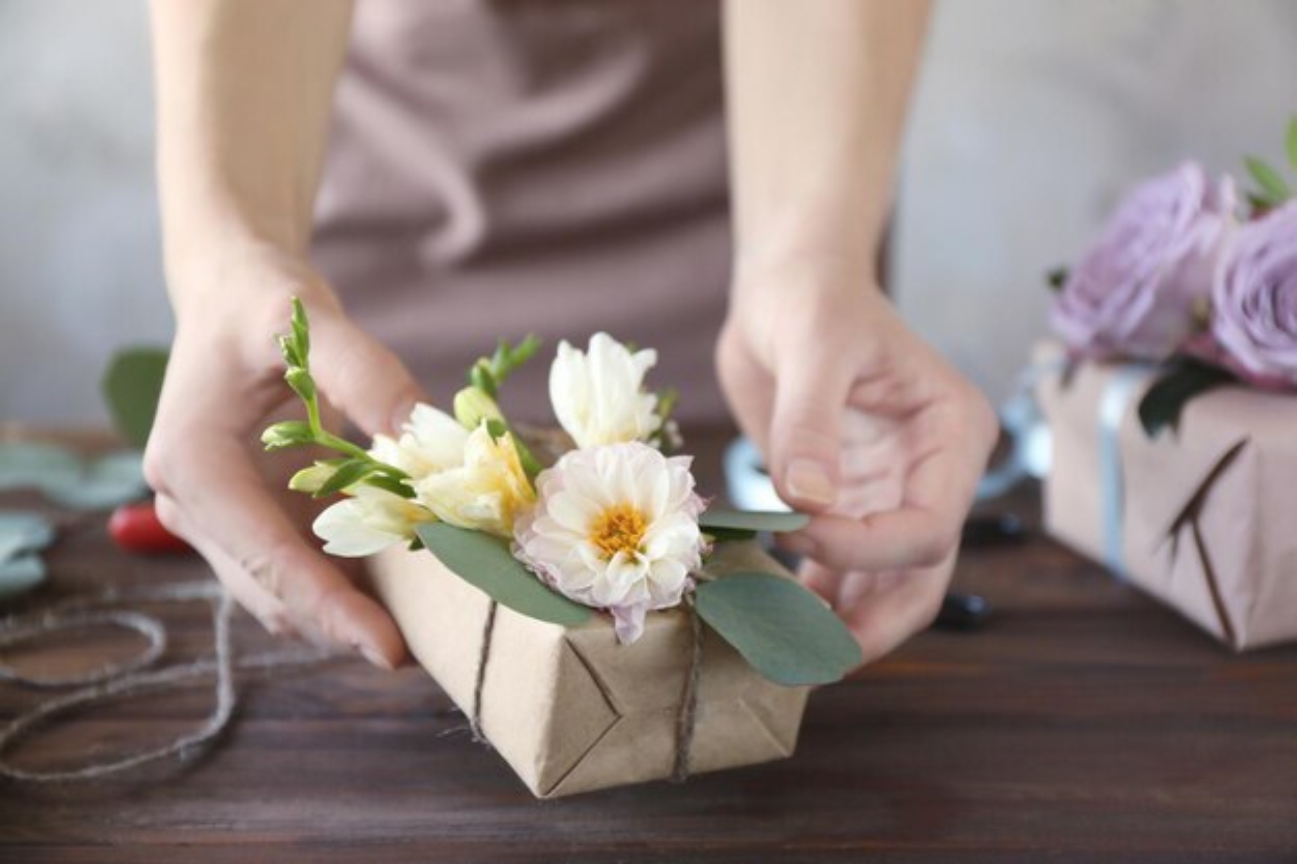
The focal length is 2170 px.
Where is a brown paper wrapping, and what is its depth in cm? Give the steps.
Pixel: (591, 680)
Opposite edges: (380, 597), (794, 738)
Span in the image = √((794 - 380)² + (738 - 597)²) = 437 px
Actual span ≈ 14.0 cm
Distance from the camera = focal length × actual span / span in the image = 2170 × 14.0 / 437 = 69.5 cm
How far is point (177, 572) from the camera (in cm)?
92.7
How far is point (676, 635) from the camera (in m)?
0.687
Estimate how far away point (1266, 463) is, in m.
0.830
